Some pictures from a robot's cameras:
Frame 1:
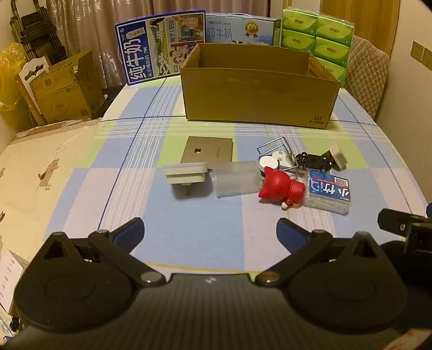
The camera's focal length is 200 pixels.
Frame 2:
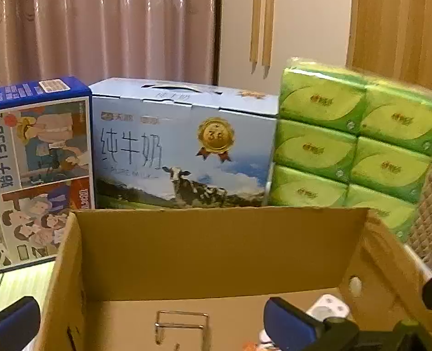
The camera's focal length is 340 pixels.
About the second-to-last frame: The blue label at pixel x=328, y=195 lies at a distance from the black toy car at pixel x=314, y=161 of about 0.068 meters.
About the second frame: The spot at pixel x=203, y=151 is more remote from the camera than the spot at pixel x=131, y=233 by 0.109 meters.
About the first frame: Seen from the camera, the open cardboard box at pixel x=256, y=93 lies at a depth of 0.378 meters.
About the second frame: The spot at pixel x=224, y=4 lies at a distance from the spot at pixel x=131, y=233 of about 1.144 meters.
